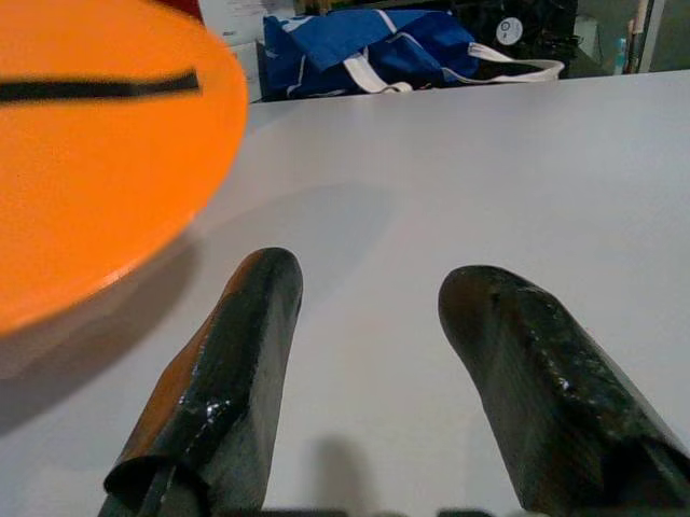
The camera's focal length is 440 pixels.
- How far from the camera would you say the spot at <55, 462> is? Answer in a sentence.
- The spot at <55, 462> sits about 0.154 m away.
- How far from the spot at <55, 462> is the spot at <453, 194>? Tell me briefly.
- Around 0.266 m, point to point.
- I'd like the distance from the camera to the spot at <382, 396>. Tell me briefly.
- 0.157 m or so.
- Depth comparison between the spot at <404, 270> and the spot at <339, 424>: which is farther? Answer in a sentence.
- The spot at <404, 270> is further.
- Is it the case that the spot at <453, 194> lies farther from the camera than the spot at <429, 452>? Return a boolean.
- True
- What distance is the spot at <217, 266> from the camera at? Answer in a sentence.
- That's 0.263 m.
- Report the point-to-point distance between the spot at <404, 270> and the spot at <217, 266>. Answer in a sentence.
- I'd say 0.113 m.
